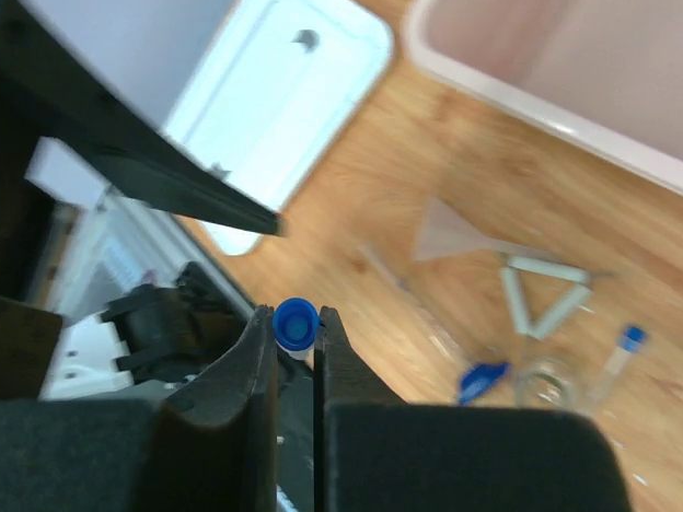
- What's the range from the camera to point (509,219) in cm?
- about 40.0 centimeters
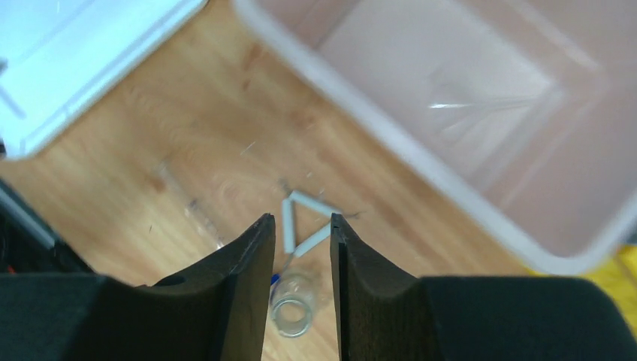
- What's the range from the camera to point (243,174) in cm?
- about 34.4 centimeters
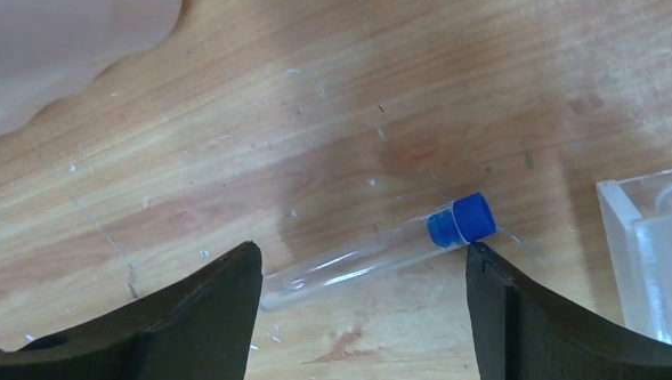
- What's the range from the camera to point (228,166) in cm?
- about 16.5 centimeters
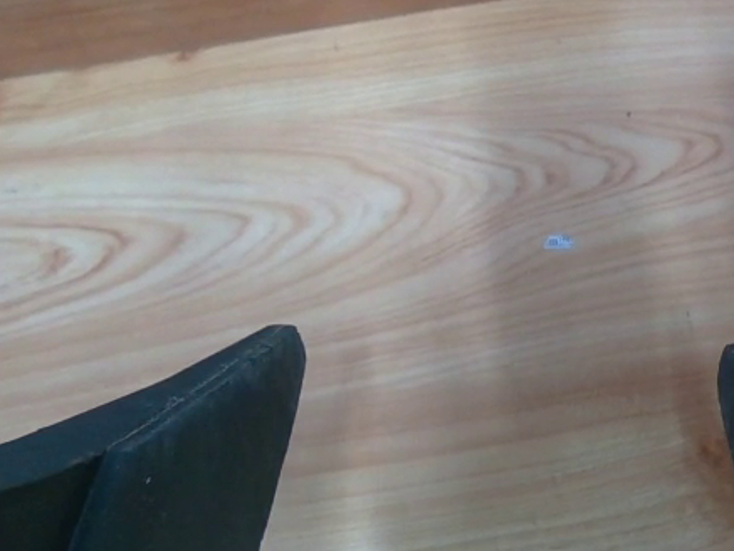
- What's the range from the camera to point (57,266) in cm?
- about 23.3 centimeters
